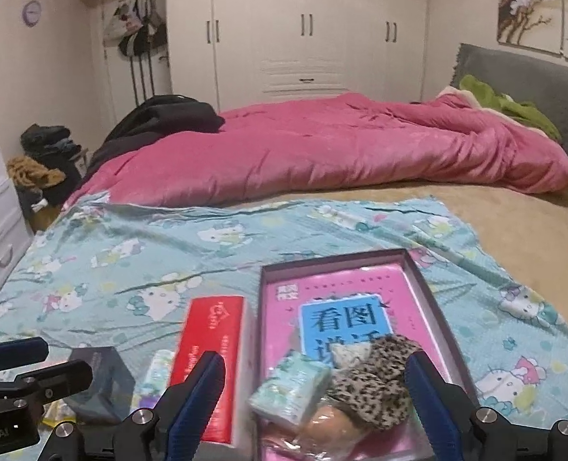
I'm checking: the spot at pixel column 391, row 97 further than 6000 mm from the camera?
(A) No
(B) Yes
A
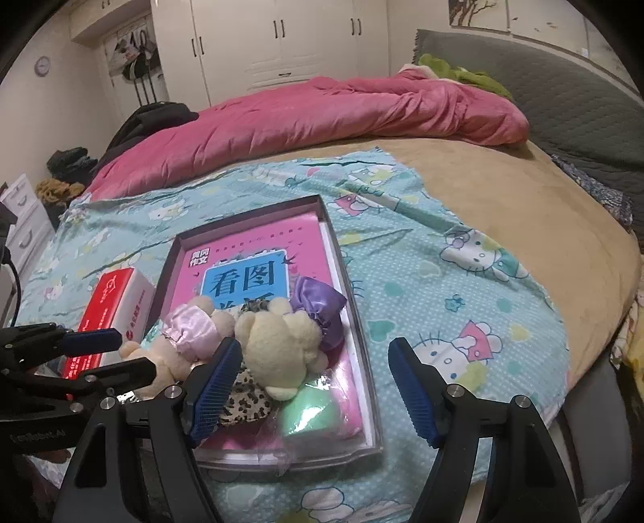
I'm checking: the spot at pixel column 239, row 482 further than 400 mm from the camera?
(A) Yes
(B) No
B
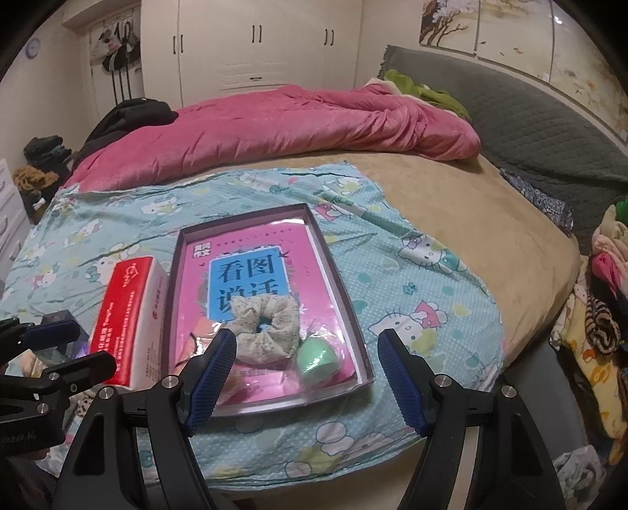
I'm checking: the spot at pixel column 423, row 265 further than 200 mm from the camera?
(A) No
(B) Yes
B
